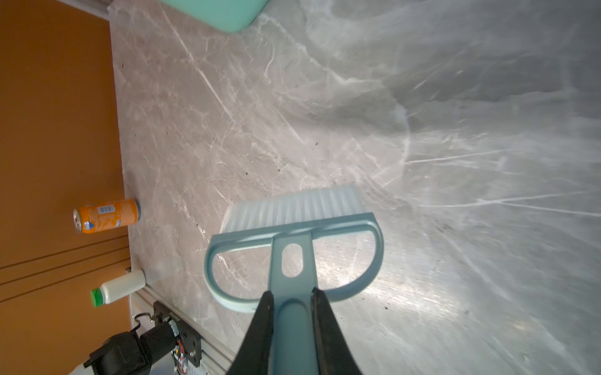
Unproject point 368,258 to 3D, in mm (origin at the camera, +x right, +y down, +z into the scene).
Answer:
(81, 78, 227)

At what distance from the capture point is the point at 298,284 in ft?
0.30

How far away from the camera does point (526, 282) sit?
159 millimetres

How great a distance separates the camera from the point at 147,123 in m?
0.50

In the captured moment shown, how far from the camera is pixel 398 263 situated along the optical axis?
0.688 feet

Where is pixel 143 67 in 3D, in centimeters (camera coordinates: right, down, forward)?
(-34.2, -24.3, 48.4)

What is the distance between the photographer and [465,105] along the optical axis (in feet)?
0.56

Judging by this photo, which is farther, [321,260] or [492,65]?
[321,260]

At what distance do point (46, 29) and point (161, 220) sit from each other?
1.722 feet

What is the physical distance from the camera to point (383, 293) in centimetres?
22.0

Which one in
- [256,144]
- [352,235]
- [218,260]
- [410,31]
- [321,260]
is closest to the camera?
[410,31]

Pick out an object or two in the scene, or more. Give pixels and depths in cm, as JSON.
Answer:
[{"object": "brush", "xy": [293, 208], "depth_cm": 14.0}]

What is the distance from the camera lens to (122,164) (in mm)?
613

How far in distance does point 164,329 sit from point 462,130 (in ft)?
2.06

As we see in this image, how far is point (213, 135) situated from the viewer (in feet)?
1.18

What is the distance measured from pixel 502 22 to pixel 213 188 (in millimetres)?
386

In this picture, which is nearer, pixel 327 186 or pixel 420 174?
pixel 420 174

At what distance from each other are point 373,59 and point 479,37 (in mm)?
79
